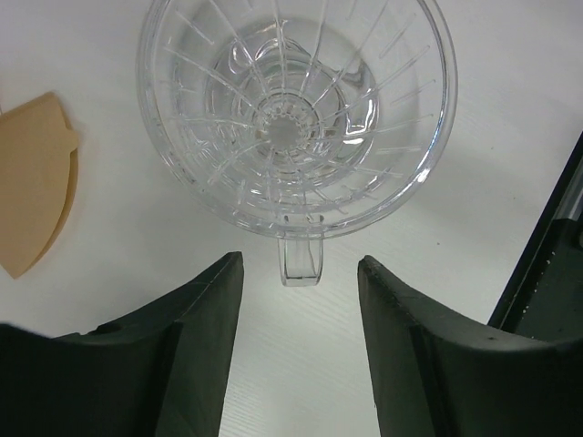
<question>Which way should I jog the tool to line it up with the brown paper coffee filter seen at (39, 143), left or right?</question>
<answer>Should be left.</answer>
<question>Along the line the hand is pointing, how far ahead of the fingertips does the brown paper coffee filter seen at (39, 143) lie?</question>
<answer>Approx. 14.7 cm.</answer>
